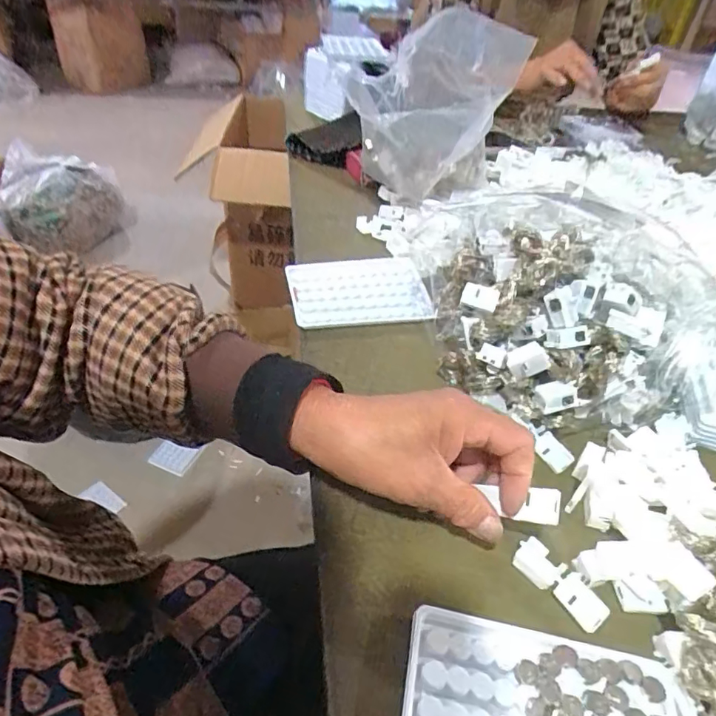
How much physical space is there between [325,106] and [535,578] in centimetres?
74.9

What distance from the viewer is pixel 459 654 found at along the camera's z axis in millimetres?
262

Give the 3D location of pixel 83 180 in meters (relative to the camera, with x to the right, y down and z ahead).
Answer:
(-0.891, -0.574, 1.653)

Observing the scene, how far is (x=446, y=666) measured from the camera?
0.846 feet

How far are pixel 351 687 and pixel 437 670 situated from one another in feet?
0.144

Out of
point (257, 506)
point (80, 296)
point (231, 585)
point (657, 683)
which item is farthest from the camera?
point (257, 506)

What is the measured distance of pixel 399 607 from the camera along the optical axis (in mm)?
284

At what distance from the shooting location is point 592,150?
84.5cm

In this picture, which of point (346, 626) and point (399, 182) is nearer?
point (346, 626)

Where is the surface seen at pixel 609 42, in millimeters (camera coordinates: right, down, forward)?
(506, -633, 1024)

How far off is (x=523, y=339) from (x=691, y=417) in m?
0.138

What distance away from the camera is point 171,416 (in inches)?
11.92

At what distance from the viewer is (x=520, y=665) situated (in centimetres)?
25.9

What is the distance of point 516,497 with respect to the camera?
0.290m

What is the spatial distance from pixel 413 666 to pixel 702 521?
20.1cm

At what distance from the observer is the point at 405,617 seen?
27.9 cm

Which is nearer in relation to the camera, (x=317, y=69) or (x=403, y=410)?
(x=403, y=410)

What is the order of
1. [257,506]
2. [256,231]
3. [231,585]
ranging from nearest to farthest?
[231,585]
[257,506]
[256,231]

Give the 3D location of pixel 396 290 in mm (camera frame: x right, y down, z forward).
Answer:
(38, -66, 494)

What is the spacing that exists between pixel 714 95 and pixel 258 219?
0.956 m

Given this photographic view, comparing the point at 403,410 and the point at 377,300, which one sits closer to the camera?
the point at 403,410

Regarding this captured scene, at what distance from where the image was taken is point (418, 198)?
23.84 inches
